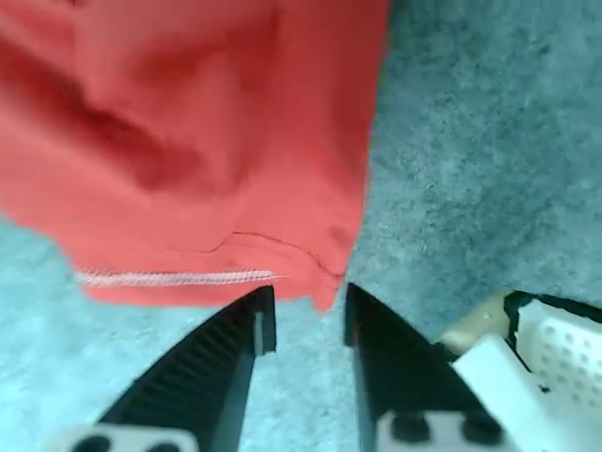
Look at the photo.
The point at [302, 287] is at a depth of 19.3 cm.
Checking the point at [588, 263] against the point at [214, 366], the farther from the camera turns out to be the point at [588, 263].
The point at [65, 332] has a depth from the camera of 20.7 cm.
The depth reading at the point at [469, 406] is 8.2 cm.
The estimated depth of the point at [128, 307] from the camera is 20.3 cm.
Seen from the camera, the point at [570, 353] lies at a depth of 20.4 cm.
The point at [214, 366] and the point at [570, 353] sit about 18.6 cm from each other.
